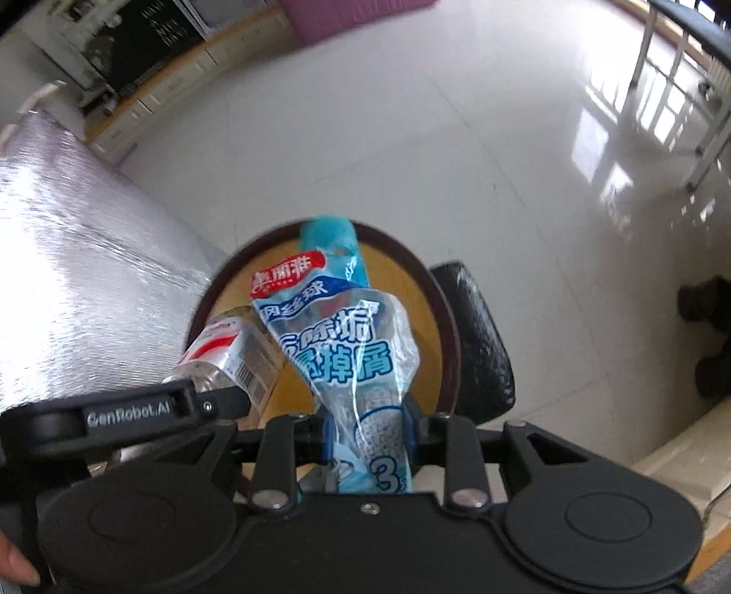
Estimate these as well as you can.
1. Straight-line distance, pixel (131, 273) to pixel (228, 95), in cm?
About 143.3 cm.
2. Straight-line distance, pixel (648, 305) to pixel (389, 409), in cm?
About 84.8 cm.
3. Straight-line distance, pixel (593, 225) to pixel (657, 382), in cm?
About 42.5 cm.
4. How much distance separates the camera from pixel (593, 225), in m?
About 0.717 m.
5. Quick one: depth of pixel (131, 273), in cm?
About 34.5 cm.
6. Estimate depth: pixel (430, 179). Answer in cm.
About 86.5 cm.
